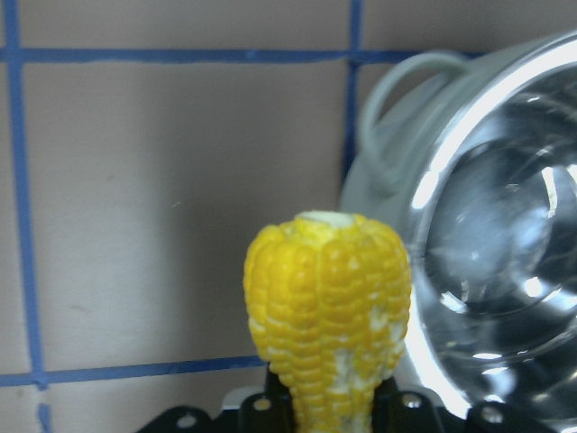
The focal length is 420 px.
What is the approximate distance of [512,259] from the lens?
0.329 m

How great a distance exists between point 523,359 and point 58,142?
38.4 cm

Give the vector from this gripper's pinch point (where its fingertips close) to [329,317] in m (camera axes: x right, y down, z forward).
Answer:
(-0.002, -0.030, -0.046)

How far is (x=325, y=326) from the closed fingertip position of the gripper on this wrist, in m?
0.053

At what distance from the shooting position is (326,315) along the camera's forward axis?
0.375 feet

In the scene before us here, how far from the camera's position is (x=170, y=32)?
0.303 meters

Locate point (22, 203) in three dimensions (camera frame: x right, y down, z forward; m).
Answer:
(-0.202, -0.009, 0.311)

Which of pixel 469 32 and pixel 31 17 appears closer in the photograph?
pixel 31 17

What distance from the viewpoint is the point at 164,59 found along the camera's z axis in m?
0.306

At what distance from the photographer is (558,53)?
0.205 m

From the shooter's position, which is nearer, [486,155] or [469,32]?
[486,155]

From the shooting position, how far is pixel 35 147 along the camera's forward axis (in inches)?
12.10

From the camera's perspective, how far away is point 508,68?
0.669 feet

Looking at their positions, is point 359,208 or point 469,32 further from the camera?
point 469,32

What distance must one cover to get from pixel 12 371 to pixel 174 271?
150 mm

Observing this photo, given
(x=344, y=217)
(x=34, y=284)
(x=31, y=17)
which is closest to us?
(x=344, y=217)

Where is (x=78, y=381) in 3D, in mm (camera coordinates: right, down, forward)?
(-172, 133, 335)

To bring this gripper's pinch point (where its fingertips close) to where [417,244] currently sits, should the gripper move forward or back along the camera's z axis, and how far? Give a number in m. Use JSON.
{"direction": "forward", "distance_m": 0.053}

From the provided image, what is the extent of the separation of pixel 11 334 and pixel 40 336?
2.1 centimetres

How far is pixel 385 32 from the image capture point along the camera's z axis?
322 millimetres

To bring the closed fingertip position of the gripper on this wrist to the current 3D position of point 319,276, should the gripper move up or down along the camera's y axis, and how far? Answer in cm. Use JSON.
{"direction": "up", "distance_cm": 4.2}

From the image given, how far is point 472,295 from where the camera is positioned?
0.329 m

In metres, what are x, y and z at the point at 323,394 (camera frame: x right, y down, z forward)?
(0.009, 0.052, 0.121)

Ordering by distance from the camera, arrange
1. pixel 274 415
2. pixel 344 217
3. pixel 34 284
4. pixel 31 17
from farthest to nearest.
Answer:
pixel 34 284 → pixel 31 17 → pixel 344 217 → pixel 274 415

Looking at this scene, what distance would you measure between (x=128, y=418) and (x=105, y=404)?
0.022 m

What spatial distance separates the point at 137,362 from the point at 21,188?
0.531ft

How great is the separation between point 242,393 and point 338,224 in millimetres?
57
